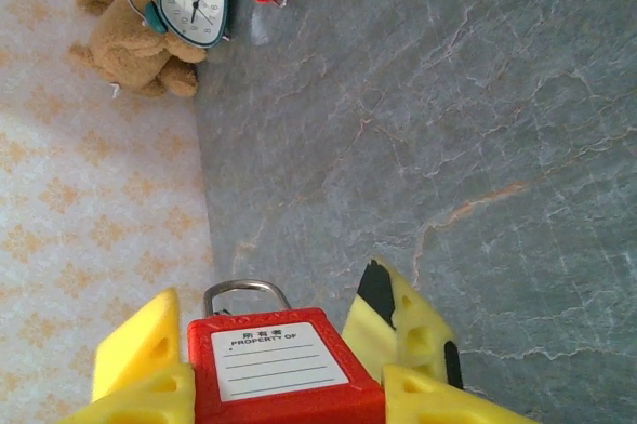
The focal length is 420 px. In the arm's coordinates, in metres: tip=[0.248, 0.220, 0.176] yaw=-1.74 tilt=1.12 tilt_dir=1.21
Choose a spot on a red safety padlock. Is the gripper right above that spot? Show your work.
Red safety padlock: pixel (277, 374)
Spot straight below the gripper: right of the image
Gap right in the image ≈ 0.004 m
Gap up in the image ≈ 0.008 m
Image right, in the arm's axes = (cos(yaw), sin(yaw)) = (cos(-1.74), sin(-1.74)) = (-0.168, -0.986)
Image up, in the arm's axes = (-sin(yaw), cos(yaw)) = (0.986, -0.168)
Move = gap right · image right + gap up · image up = 0.004 · (-0.168, -0.986) + 0.008 · (0.986, -0.168) = (0.007, -0.005) m
Goal = tip + move = (0.248, 0.220) + (0.007, -0.005) = (0.255, 0.215) m
Distance to move = √(0.007² + (-0.005)²) = 0.009 m
Lined up (within 0.02 m)? 0.009 < 0.02, so yes
